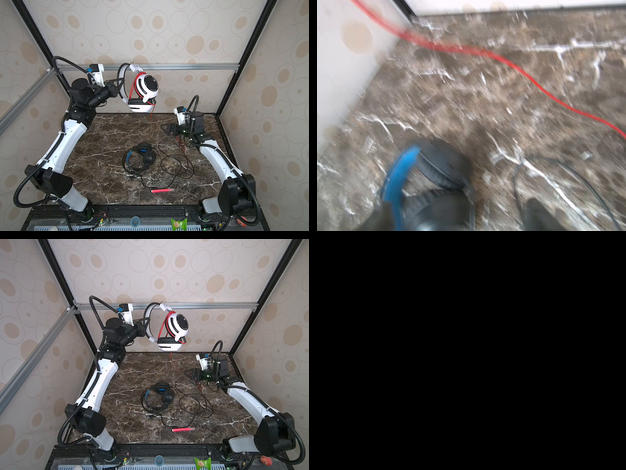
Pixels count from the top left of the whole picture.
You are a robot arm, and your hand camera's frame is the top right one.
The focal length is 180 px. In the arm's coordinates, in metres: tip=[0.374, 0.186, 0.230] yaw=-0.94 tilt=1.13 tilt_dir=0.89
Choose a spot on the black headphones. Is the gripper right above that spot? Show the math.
Black headphones: pixel (433, 198)
Spot straight below the gripper: (534, 224)
Error right in the picture ≈ -0.108 m
Error up in the picture ≈ 0.029 m
Picture right, in the arm's axes = (cos(yaw), sin(yaw)) = (cos(-0.94), sin(-0.94)) = (0.590, -0.808)
Picture up, in the arm's axes = (-sin(yaw), cos(yaw)) = (0.808, 0.590)
Move = error right × picture right + error up × picture up = -0.108 × (0.590, -0.808) + 0.029 × (0.808, 0.590) = (-0.040, 0.104) m
New position = tip + move = (0.374, 0.186) + (-0.040, 0.104) = (0.334, 0.290) m
Length of the move = √((-0.040)² + 0.104²) = 0.111 m
Lined up (within 0.02 m)? 0.111 ≥ 0.02, so no
